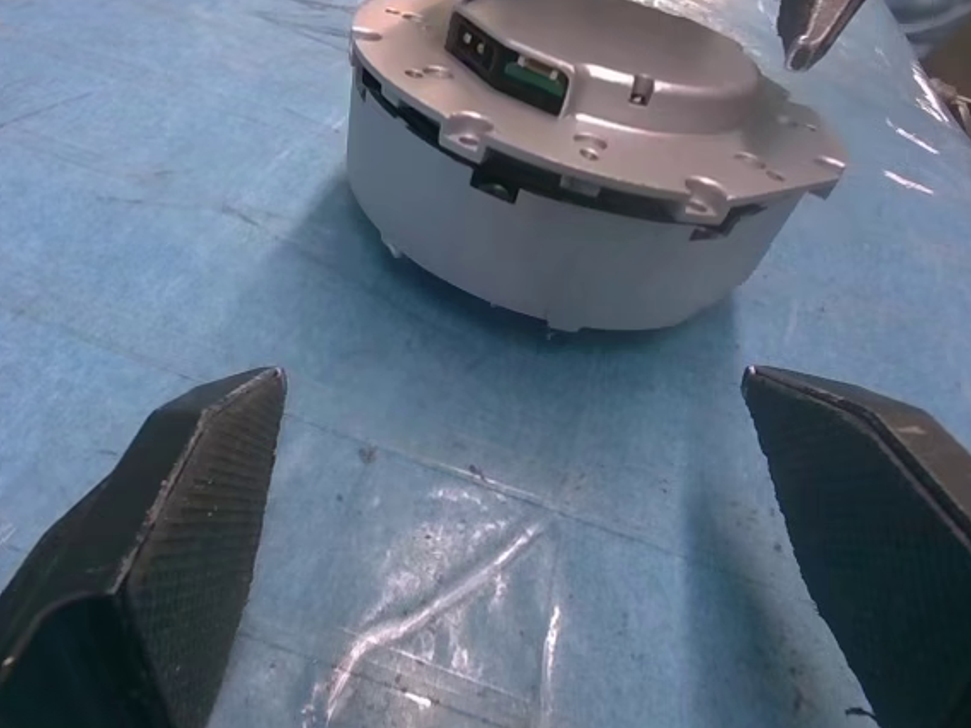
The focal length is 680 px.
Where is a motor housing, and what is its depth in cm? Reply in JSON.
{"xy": [542, 243], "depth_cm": 10.7}
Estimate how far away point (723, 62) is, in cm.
12.3
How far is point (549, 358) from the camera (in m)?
0.13
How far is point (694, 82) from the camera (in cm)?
10.9
